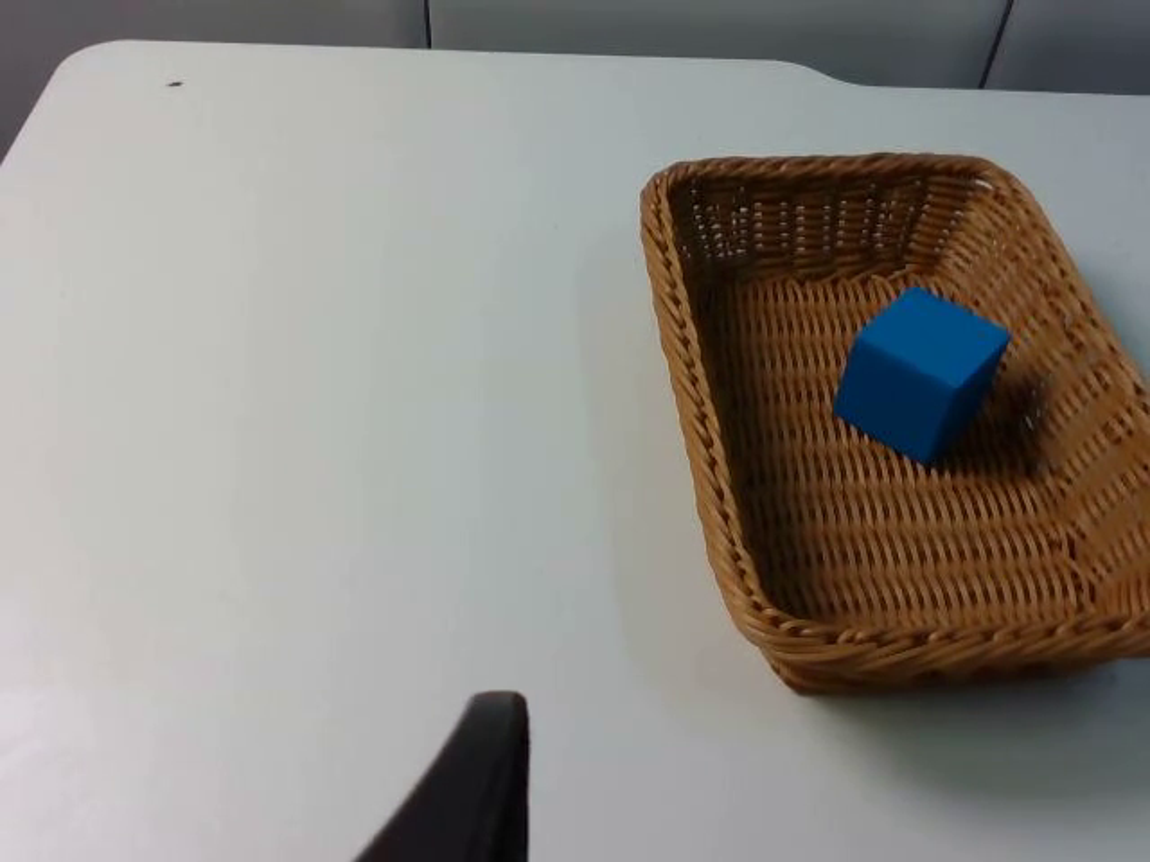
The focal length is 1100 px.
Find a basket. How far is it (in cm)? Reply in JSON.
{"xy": [875, 570], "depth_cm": 47.7}
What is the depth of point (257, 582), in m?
0.47
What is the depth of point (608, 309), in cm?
59.4
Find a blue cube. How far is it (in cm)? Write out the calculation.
Location: (924, 360)
Opposite edges: (882, 443), (951, 305)
Size in the image = √((951 - 882)² + (443 - 305)²) = 154 px
True size ≈ 7.0 cm
Distance = focal length · true size / size in the image = 1100 · 7.0 / 154 = 50.0 cm
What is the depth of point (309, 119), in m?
0.70
